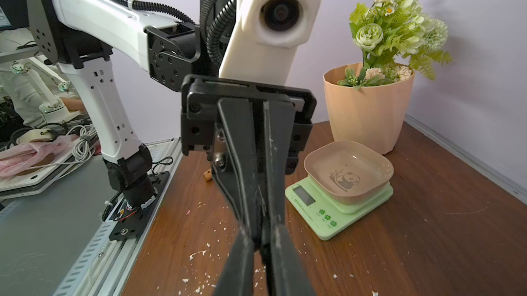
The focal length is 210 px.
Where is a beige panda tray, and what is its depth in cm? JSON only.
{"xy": [350, 171], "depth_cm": 44.4}
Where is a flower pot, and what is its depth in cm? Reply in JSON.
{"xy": [367, 111], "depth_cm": 46.3}
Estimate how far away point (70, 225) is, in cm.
52.2
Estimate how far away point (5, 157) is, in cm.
64.9
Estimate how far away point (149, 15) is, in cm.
26.7
